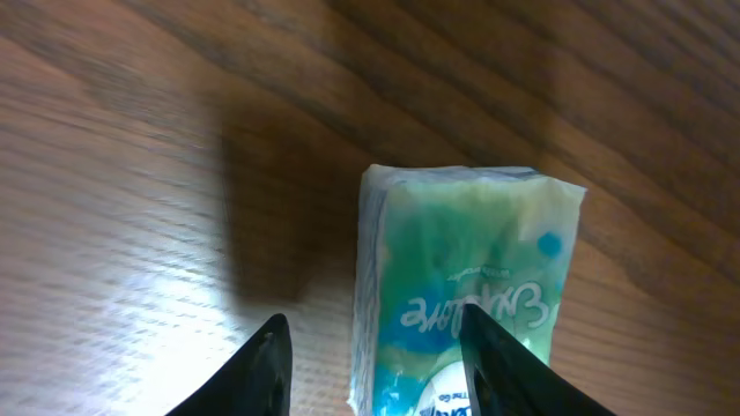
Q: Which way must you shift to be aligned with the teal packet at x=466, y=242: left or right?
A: right
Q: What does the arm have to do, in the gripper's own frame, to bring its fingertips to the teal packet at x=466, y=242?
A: 24 mm to the right; 25 mm up; 8 mm forward
